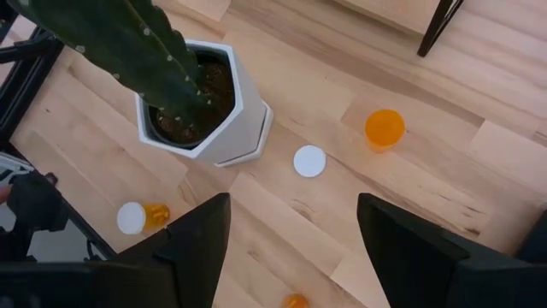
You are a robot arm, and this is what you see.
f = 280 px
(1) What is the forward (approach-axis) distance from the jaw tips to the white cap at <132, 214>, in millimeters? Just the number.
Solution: 242
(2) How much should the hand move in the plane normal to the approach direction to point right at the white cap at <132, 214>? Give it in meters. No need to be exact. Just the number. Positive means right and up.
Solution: -0.21, -0.16
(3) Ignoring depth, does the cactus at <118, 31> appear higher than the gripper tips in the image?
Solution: yes
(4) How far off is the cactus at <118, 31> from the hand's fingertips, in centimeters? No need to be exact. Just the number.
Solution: 15
